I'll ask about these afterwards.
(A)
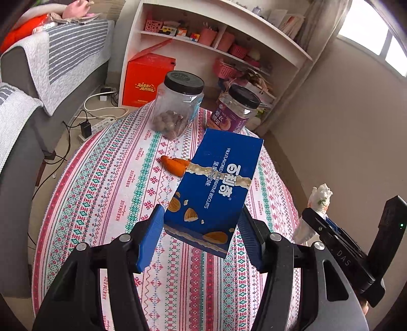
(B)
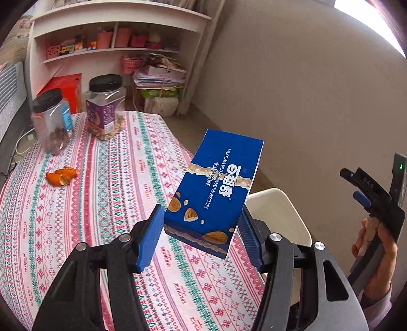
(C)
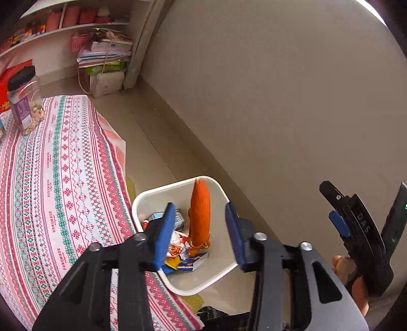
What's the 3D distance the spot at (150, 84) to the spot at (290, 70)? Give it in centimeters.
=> 80.4
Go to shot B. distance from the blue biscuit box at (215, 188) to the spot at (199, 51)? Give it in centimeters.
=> 98.0
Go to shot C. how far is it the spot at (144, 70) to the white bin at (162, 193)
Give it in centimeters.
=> 91.9
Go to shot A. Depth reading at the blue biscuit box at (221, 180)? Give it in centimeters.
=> 11.6
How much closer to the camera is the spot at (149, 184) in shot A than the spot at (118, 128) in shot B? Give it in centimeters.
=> 10.6
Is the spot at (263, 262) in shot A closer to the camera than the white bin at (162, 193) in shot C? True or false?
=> True
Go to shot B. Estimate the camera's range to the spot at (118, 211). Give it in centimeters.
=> 26.7
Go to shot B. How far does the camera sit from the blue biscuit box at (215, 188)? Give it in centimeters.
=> 11.4
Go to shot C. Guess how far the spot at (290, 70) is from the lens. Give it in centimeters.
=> 35.6
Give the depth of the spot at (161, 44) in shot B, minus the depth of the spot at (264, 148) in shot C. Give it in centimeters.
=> 27.8
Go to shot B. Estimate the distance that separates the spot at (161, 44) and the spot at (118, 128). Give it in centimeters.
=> 83.9
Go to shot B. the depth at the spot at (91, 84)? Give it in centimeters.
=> 27.2
